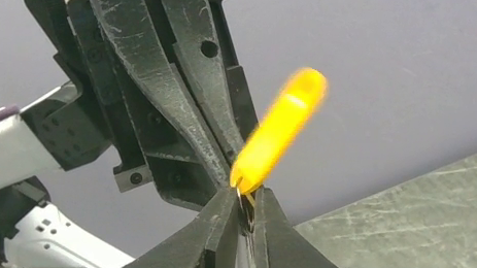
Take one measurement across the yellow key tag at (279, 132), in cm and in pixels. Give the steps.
Actual size ≈ 1.2 cm
Endpoints: (262, 120), (292, 141)
Apparent size = √((292 − 262)² + (141 − 120)²) = 37 px
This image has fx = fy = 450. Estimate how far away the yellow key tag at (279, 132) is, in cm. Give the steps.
Distance = focal length × actual size / apparent size = 450 × 1.2 / 37 = 14.6 cm
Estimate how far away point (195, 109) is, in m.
0.18
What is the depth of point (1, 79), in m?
0.65
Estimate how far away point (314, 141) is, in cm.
75.2
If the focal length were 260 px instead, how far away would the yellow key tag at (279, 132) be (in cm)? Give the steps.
Distance = focal length × actual size / apparent size = 260 × 1.2 / 37 = 8.4 cm
